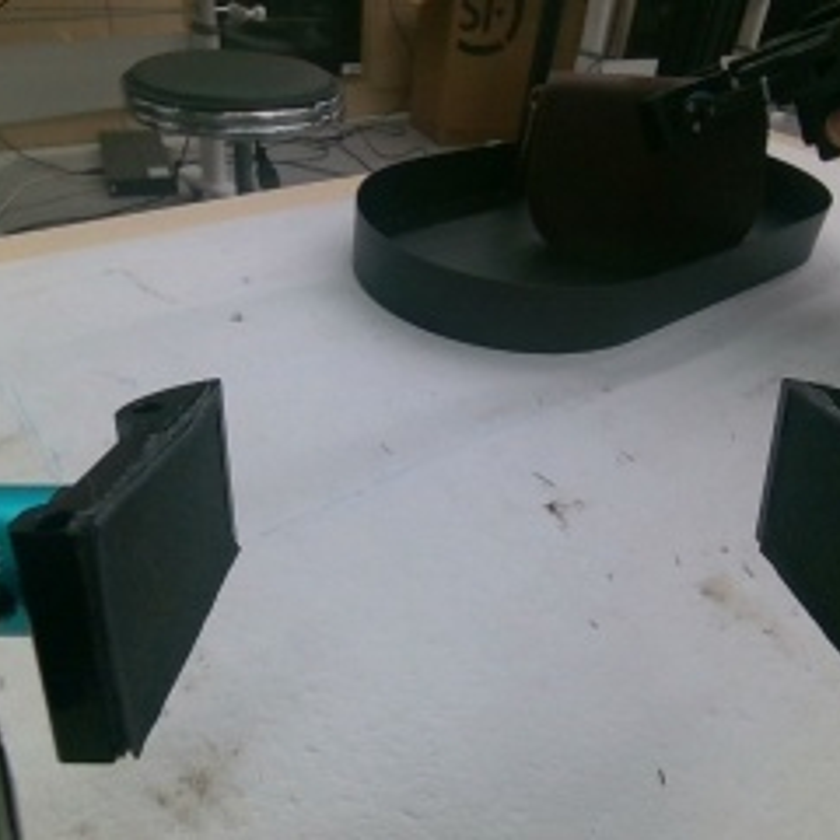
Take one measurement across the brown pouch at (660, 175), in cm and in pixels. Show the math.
Real size ≈ 11.7 cm
Edge pixels: (521, 169), (759, 180)
Size in pixels = sqrt((759 - 521)^2 + (180 - 169)^2) = 238 px
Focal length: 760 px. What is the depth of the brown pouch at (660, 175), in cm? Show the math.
Distance = focal length * real size / size in pixels = 760 * 11.7 / 238 = 37.4 cm
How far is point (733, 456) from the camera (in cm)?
26.5
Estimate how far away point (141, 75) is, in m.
1.05
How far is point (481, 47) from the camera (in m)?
2.48
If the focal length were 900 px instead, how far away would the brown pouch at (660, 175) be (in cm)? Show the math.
Distance = focal length * real size / size in pixels = 900 * 11.7 / 238 = 44.2 cm
